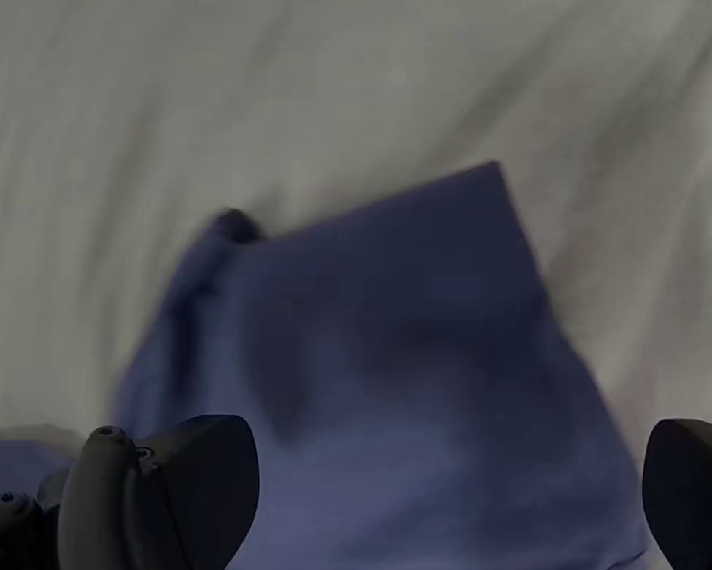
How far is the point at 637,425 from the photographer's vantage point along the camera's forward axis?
0.103 m

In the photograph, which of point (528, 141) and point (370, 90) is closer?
point (528, 141)

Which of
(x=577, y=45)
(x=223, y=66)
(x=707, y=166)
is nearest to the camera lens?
(x=707, y=166)

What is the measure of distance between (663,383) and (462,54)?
140 millimetres

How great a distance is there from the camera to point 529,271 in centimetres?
12.4

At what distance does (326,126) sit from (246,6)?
9.8 centimetres

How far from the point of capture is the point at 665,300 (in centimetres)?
10.4

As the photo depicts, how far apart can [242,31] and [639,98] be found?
180 millimetres

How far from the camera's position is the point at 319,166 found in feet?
0.484

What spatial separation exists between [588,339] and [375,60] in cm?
13.1

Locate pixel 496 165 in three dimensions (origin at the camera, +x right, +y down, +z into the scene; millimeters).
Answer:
(46, -40, 127)

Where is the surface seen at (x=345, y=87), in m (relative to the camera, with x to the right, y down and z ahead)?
(-0.007, -0.076, 0.151)

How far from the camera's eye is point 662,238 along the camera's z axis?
0.106 meters

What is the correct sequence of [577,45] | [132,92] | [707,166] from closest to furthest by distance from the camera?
[707,166]
[577,45]
[132,92]

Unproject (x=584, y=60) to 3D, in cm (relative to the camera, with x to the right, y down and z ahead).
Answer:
(8.4, -8.5, 12.4)

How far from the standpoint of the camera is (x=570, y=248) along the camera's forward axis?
114 mm

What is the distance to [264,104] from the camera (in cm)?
16.1

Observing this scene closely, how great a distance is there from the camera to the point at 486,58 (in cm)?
13.6

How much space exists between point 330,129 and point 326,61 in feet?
0.113

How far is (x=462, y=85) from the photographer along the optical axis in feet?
0.449

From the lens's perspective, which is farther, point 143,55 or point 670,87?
point 143,55

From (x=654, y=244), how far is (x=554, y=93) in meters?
0.066

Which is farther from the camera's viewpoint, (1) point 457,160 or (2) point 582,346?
(1) point 457,160
